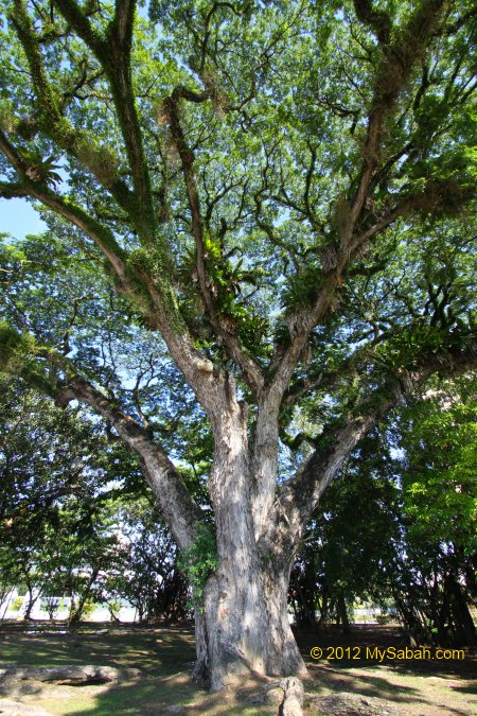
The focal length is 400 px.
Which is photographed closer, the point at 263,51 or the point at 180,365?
the point at 180,365

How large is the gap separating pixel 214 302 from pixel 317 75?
578cm

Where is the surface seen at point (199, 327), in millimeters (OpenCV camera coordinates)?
(-750, -596, 7820)

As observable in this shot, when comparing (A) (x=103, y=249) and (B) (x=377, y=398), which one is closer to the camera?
(A) (x=103, y=249)

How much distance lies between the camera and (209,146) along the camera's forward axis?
1003 cm

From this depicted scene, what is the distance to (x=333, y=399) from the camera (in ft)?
39.6

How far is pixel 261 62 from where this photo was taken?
855 centimetres

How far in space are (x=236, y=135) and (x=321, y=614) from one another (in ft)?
50.7

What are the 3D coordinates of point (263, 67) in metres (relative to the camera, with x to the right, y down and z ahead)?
(0.53, -6.18, 8.58)

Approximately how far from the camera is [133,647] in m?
9.45

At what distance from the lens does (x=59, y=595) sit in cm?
1889

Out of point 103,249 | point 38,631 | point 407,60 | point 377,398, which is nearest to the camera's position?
point 407,60

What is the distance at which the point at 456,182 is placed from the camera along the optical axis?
650 centimetres

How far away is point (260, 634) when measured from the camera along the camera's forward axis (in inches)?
195

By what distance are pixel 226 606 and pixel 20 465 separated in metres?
10.9

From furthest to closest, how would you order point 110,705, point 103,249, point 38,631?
point 38,631
point 103,249
point 110,705

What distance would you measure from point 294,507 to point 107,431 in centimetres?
583

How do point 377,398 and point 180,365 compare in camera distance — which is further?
point 377,398

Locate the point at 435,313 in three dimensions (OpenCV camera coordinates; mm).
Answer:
(4445, -1006, 9117)

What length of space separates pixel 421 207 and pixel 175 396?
8.85 m

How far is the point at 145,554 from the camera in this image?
60.4 ft

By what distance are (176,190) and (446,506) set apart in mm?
9195

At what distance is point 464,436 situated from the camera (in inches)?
275
